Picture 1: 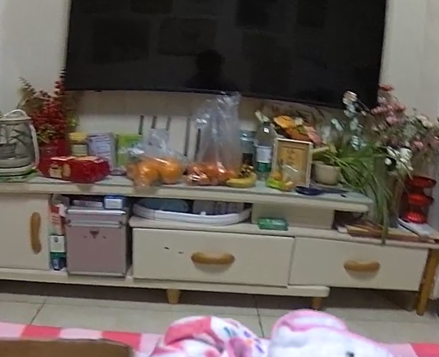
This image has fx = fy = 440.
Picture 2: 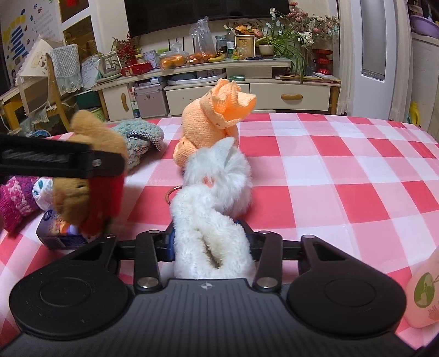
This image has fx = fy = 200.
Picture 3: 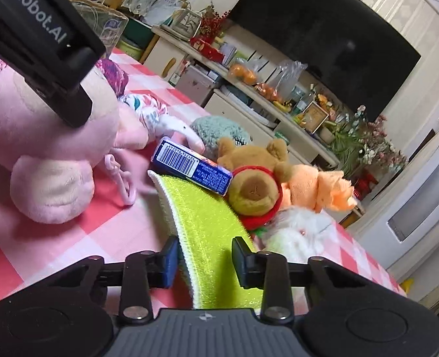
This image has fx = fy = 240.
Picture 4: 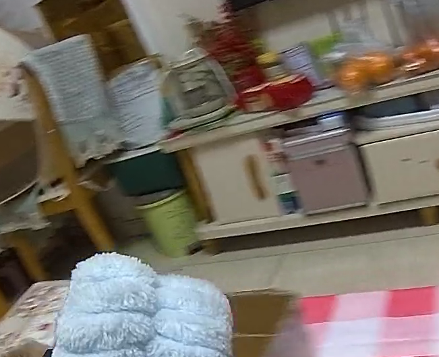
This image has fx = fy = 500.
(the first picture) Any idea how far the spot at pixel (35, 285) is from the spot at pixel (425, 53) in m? 1.75 meters
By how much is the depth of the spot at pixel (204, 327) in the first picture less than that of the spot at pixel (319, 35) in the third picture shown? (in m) 1.08 meters
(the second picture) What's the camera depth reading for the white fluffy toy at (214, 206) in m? 0.14 meters
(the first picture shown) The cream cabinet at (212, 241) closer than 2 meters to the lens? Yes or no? yes
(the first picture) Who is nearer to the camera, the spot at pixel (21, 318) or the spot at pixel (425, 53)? the spot at pixel (21, 318)
